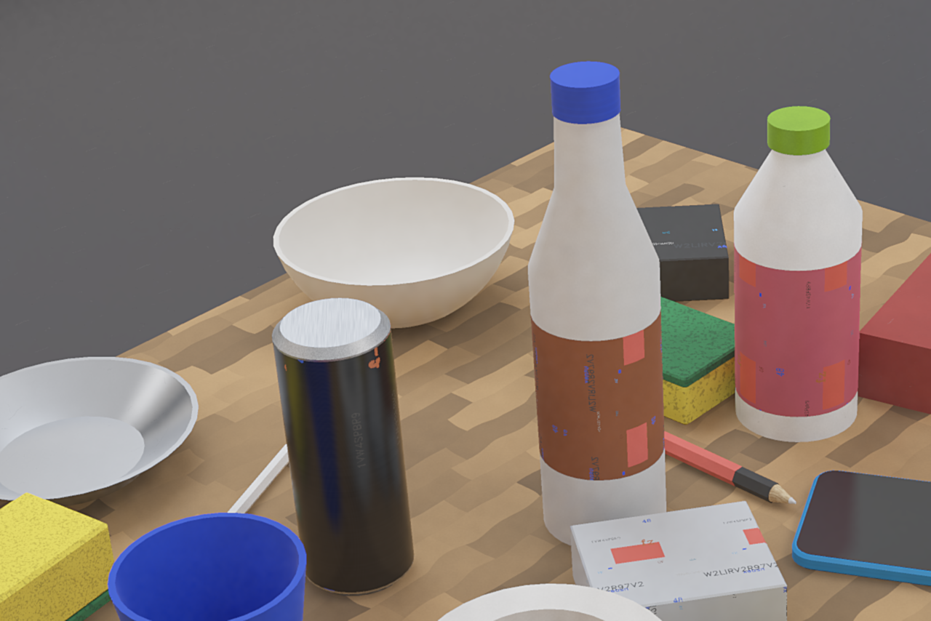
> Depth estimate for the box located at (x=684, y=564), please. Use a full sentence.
Seen from the camera, the box located at (x=684, y=564) lies at a depth of 87.9 centimetres.
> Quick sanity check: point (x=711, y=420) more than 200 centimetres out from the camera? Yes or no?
No
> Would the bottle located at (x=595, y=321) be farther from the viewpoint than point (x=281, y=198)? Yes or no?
No
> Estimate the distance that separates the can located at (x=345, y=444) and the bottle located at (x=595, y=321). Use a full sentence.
The Euclidean distance from the can located at (x=345, y=444) to the bottle located at (x=595, y=321) measures 12.4 centimetres.
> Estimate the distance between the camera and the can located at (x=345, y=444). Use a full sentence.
The can located at (x=345, y=444) has a depth from the camera of 88.1 centimetres.
